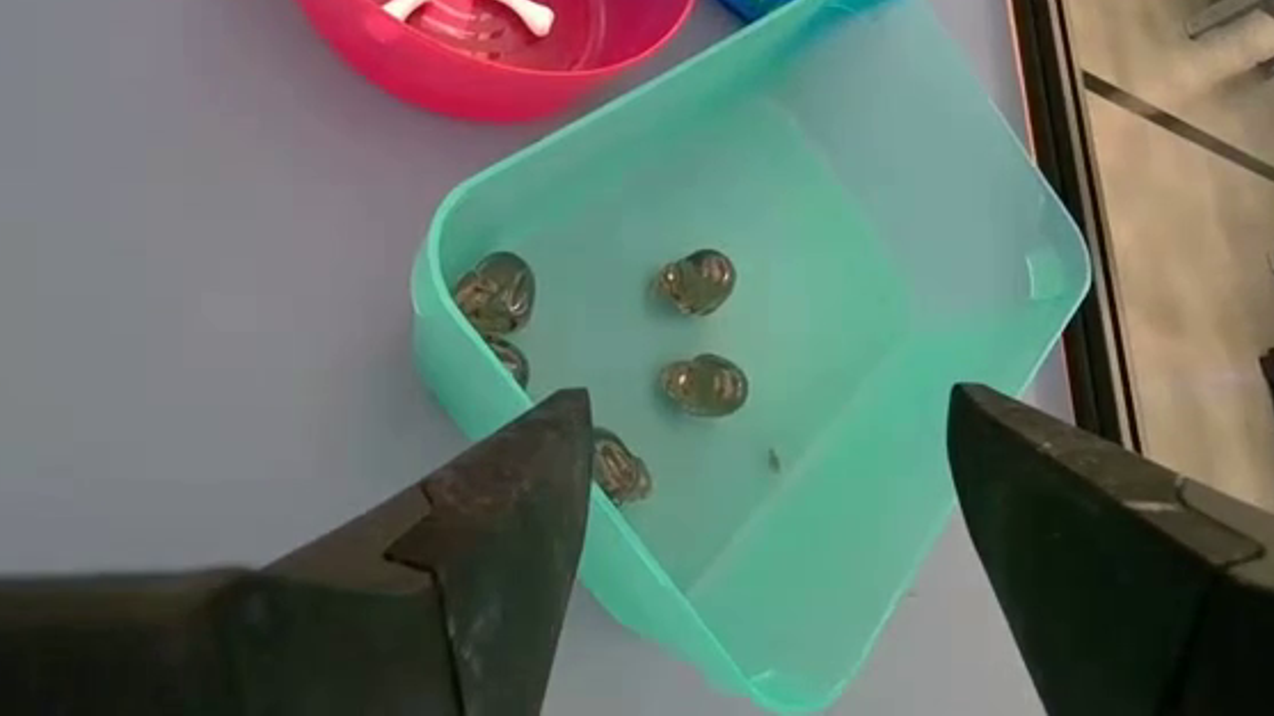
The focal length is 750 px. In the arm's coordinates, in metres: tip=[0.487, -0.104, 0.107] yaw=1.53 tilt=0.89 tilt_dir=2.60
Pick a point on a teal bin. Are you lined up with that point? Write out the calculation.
Teal bin: at (970, 305)
Going straight down, the gripper lands at: (526, 507)
Gap right in the image ~ 0.151 m
Gap up in the image ~ 0.079 m
Image right, in the arm's axes = (cos(yaw), sin(yaw)) = (cos(1.53), sin(1.53)) = (0.041, 0.999)
Image up, in the arm's axes = (-sin(yaw), cos(yaw)) = (-0.999, 0.041)
Move = gap right * image right + gap up * image up = 0.151 * (0.041, 0.999) + 0.079 * (-0.999, 0.041) = (-0.073, 0.154) m
Target = tip + move = (0.487, -0.104) + (-0.073, 0.154) = (0.414, 0.050) m
Length of the move = sqrt((-0.073)**2 + 0.154**2) = 0.170 m
Lined up (within 0.02 m)? 0.170 >= 0.02, so no
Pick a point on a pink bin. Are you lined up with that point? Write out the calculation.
Pink bin: at (627, 30)
Going straight down, the gripper lands at: (526, 507)
Gap right in the image ~ 0.010 m
Gap up in the image ~ 0.143 m
Image right, in the arm's axes = (cos(yaw), sin(yaw)) = (cos(1.53), sin(1.53)) = (0.041, 0.999)
Image up, in the arm's axes = (-sin(yaw), cos(yaw)) = (-0.999, 0.041)
Move = gap right * image right + gap up * image up = 0.010 * (0.041, 0.999) + 0.143 * (-0.999, 0.041) = (-0.142, 0.016) m
Target = tip + move = (0.487, -0.104) + (-0.142, 0.016) = (0.345, -0.088) m
Length of the move = sqrt((-0.142)**2 + 0.016**2) = 0.143 m
Lined up (within 0.02 m)? 0.143 >= 0.02, so no
